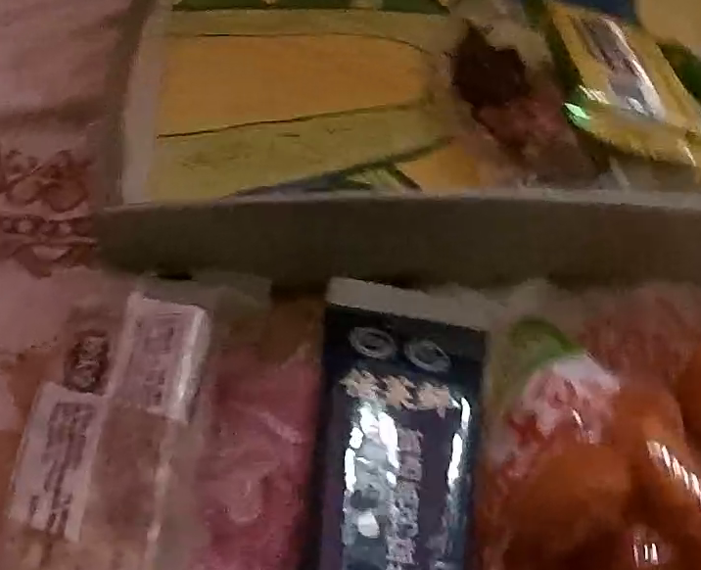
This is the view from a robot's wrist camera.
Distance of the dark blue stick packet located at 388,536 from the lens in meters? Round it.
Approximately 0.14 meters.
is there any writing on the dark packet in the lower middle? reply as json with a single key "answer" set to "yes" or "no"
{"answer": "yes"}
The spot at 237,499 and the dark blue stick packet located at 388,536: distance in meters? Round it.
Approximately 0.04 meters.
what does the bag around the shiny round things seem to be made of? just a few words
thin clear plastic
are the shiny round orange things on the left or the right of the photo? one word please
right
